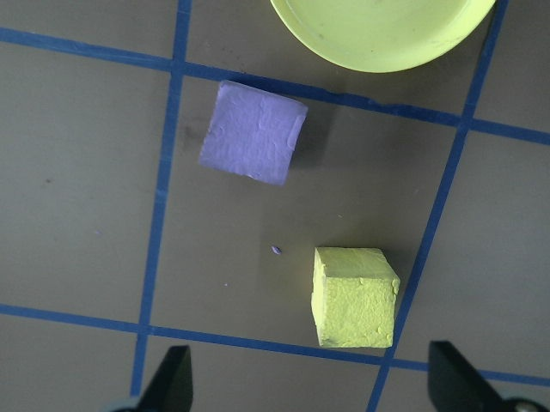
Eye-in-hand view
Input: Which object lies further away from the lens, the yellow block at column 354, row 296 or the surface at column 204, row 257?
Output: surface at column 204, row 257
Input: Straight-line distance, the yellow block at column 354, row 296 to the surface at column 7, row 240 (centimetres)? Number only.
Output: 29.6
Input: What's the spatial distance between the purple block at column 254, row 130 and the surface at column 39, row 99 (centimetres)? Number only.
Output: 17.8
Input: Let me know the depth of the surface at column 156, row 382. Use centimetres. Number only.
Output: 12.0
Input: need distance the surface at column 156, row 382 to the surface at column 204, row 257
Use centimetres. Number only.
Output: 23.6
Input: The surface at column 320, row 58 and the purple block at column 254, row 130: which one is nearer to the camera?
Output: purple block at column 254, row 130
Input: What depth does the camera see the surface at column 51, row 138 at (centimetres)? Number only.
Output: 31.7
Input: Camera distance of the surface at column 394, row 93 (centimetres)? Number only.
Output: 31.9
